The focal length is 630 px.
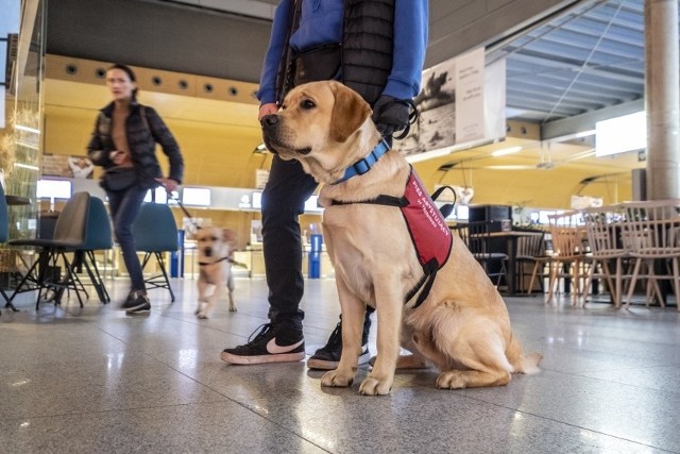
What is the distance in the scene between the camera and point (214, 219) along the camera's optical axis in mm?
20172

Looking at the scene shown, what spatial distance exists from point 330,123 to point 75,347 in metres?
1.84

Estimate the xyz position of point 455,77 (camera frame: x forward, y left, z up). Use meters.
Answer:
(9.64, -1.77, 2.30)

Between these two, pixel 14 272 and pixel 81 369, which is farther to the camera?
pixel 14 272

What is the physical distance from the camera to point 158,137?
5402 mm

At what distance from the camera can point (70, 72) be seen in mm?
12727

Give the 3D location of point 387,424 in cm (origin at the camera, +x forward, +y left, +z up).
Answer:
(158, -12, -50)

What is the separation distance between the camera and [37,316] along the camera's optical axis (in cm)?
488

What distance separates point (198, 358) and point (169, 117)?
15.2 m

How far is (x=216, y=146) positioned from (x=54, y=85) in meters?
6.28

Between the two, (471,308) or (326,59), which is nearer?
(471,308)

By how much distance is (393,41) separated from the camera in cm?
248

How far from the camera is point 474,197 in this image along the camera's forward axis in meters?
23.9

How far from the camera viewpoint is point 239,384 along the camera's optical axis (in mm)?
2100

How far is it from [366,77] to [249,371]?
122 cm

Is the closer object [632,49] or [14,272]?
[14,272]

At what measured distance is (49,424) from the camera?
1.54 metres

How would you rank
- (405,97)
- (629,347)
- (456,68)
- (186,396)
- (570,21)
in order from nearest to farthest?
(186,396)
(405,97)
(629,347)
(456,68)
(570,21)

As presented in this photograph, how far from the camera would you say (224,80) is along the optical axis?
45.7 feet

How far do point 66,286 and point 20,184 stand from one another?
5.60 ft

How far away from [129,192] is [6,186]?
2.00 meters

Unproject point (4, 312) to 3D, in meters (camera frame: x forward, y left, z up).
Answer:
(5.29, 2.82, -0.72)

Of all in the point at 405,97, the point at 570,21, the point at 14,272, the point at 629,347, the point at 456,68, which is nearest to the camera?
the point at 405,97
